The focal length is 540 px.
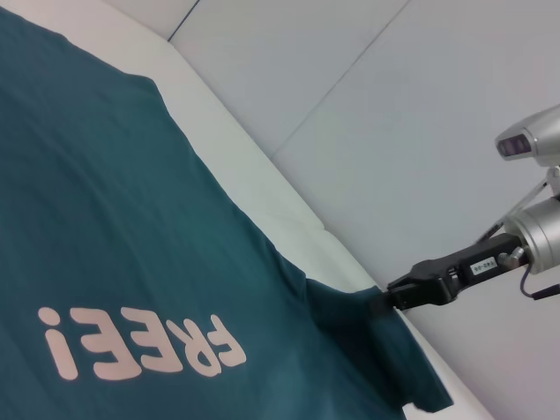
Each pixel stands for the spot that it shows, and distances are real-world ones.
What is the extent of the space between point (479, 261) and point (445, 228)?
0.323 meters

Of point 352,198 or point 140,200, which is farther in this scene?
point 352,198

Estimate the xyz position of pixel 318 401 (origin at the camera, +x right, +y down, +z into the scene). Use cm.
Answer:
(3.2, 16.0, 45.1)

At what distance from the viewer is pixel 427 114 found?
0.879 metres

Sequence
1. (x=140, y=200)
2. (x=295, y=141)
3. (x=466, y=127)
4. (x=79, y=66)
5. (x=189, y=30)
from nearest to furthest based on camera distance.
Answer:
(x=140, y=200) < (x=79, y=66) < (x=466, y=127) < (x=295, y=141) < (x=189, y=30)

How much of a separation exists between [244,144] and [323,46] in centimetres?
23.0

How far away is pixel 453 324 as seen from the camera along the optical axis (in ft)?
2.731

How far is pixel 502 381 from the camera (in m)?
0.793

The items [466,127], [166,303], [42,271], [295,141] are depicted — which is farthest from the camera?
[295,141]

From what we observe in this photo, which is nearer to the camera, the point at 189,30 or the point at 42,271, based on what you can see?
the point at 42,271

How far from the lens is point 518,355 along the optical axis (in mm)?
784

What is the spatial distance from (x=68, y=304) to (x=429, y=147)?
67.8cm

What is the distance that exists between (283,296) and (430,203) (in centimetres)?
39.9

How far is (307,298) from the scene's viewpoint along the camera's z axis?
58.7cm

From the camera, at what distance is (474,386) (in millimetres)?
809

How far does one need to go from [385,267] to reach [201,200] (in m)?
0.409

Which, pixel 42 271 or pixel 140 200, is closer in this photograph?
pixel 42 271

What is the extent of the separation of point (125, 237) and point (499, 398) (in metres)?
0.625

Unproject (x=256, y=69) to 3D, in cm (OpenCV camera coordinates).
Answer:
(-4.7, -27.6, 105.8)

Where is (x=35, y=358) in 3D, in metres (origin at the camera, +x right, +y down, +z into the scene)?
(-0.126, 0.077, 0.278)

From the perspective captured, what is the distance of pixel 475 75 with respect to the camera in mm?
843

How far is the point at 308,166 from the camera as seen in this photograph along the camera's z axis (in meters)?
0.986

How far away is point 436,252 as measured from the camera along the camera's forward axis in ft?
2.809
